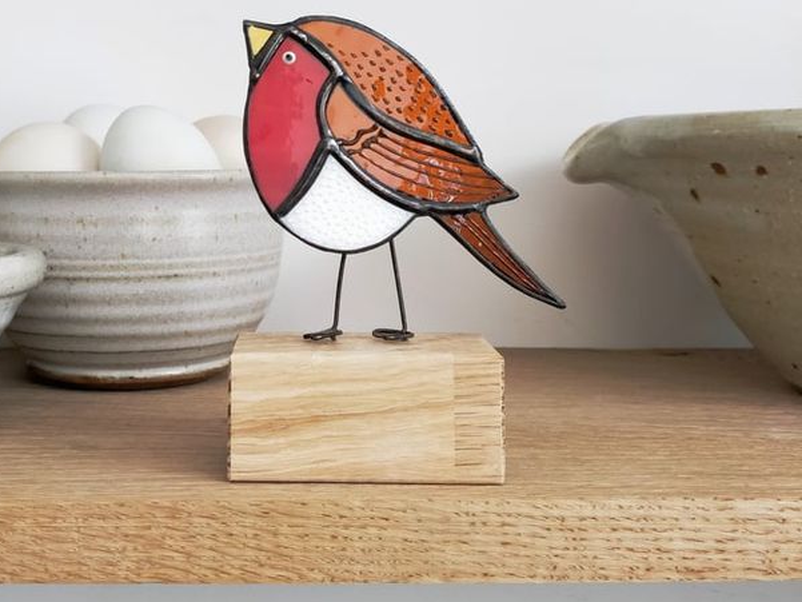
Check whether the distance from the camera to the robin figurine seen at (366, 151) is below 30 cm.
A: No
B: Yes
A
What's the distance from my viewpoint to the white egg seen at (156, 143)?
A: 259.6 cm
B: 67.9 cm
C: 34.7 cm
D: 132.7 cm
B
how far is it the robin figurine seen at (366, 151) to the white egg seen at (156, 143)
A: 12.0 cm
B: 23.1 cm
A
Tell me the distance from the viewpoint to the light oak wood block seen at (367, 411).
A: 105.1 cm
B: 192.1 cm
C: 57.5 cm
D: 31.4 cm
C
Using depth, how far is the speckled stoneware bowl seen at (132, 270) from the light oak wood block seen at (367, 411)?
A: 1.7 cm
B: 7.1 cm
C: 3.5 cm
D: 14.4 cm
D
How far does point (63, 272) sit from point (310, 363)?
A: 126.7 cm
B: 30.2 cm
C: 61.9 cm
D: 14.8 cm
D
